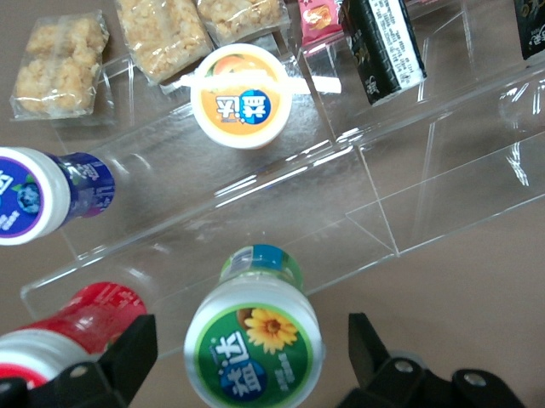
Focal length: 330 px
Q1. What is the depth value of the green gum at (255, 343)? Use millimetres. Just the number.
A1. 123

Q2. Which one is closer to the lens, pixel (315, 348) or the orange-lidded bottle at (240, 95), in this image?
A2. pixel (315, 348)

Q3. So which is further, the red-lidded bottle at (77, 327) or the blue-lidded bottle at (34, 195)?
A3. blue-lidded bottle

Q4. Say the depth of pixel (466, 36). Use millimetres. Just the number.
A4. 331

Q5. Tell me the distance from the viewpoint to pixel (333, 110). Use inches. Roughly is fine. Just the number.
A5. 13

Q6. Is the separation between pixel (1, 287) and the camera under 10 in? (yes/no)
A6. no

